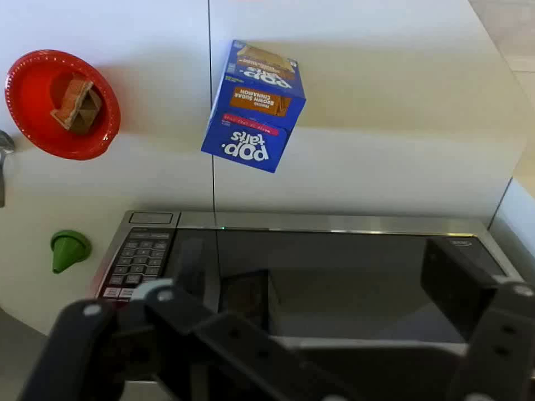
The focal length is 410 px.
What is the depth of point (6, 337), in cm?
94.0
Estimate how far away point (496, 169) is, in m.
0.604
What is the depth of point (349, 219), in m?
0.636
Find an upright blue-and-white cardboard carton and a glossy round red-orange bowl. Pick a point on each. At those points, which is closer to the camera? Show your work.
Upright blue-and-white cardboard carton: at (253, 108), depth ≈ 43.2 cm
Glossy round red-orange bowl: at (33, 106), depth ≈ 56.3 cm
Depths: 43.2 < 56.3
Closer: upright blue-and-white cardboard carton
